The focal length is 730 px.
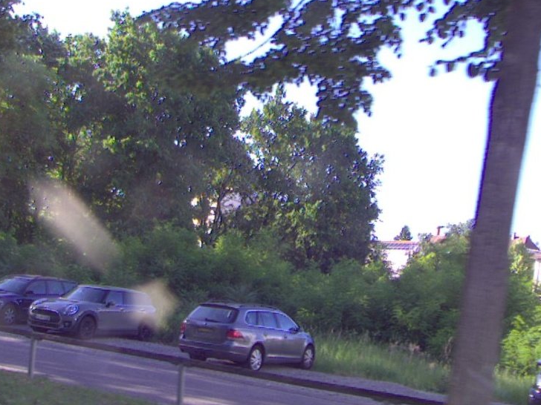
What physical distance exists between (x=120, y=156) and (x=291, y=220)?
23.4m

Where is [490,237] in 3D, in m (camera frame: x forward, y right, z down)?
(4.38, 1.29, 0.21)

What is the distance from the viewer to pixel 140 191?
52.3 meters

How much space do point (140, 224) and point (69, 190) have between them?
57.1 feet

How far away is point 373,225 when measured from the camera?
78.1 meters

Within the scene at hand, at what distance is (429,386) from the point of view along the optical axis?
57.5 feet

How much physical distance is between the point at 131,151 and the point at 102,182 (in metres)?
2.98

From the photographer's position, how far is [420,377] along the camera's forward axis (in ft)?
58.0

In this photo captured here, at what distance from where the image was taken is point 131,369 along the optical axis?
47.6 feet

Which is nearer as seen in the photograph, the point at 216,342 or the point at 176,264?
the point at 216,342

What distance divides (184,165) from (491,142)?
4970cm

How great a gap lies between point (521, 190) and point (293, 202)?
230 feet

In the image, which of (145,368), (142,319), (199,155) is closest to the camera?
(145,368)

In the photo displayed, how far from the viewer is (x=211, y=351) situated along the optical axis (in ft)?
51.5

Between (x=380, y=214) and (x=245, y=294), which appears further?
(x=380, y=214)

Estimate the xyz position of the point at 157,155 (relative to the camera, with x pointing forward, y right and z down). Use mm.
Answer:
(51680, -7833, -3072)

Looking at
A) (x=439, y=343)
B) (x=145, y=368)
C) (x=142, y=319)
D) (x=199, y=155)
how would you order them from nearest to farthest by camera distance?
(x=145, y=368)
(x=142, y=319)
(x=439, y=343)
(x=199, y=155)

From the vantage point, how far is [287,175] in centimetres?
7833

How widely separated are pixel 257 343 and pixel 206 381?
2.92m

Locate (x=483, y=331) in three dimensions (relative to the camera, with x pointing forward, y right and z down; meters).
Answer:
(4.31, 1.25, 0.73)

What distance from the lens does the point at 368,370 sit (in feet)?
61.4

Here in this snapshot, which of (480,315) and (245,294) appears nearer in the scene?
(480,315)

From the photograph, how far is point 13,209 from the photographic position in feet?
185
